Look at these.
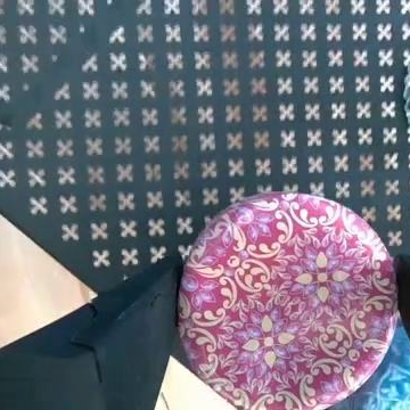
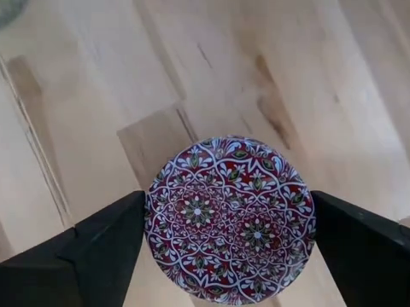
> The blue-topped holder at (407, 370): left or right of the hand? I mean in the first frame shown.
right
